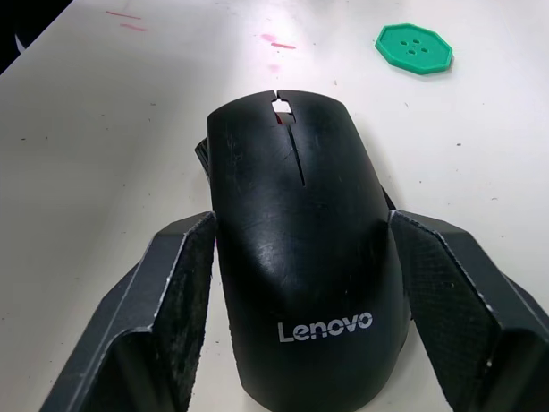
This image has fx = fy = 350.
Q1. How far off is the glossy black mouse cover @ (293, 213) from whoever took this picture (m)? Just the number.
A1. 0.101

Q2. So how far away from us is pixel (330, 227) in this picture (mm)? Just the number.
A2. 100

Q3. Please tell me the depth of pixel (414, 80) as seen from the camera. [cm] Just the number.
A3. 21.5

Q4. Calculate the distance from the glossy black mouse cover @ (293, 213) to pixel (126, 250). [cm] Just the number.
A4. 7.7

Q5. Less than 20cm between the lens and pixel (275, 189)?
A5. yes

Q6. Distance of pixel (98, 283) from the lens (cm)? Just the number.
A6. 13.2

